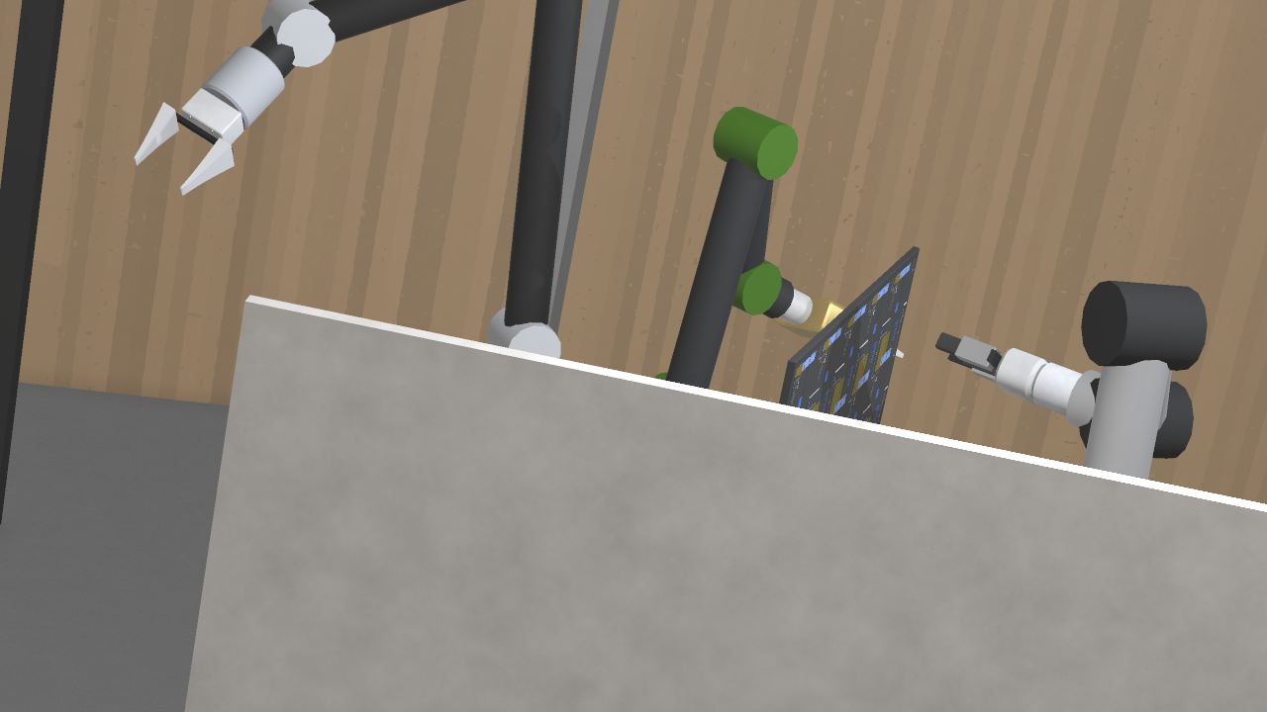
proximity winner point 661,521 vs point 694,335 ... point 661,521
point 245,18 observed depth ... 19.2 ft
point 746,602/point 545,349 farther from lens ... point 545,349
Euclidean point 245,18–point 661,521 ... 12.1 ft
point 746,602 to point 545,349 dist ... 3.7 ft
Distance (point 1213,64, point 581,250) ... 5.0 ft
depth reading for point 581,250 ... 20.2 ft
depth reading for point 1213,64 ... 20.6 ft
